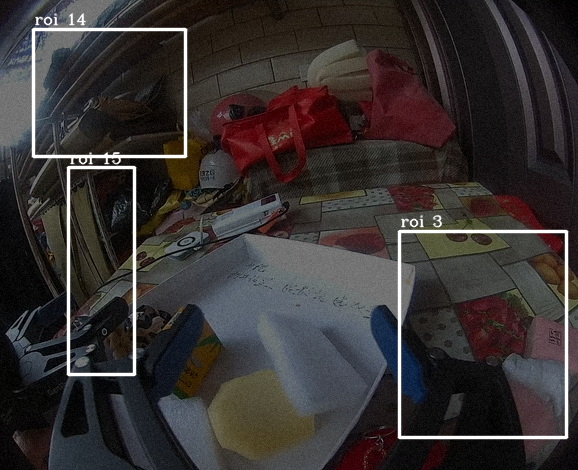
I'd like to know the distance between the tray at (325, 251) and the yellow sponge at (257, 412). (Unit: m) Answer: approx. 0.182 meters
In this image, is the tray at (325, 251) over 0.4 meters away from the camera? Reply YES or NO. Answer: NO
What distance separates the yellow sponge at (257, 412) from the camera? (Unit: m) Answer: approx. 0.108 meters
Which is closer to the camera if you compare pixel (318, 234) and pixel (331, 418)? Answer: pixel (331, 418)
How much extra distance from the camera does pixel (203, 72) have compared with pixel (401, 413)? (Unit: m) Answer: approx. 0.696 meters
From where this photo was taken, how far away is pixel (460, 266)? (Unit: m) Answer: approx. 0.221 meters
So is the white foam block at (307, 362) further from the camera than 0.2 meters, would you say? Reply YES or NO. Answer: NO
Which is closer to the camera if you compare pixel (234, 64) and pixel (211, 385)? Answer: pixel (211, 385)
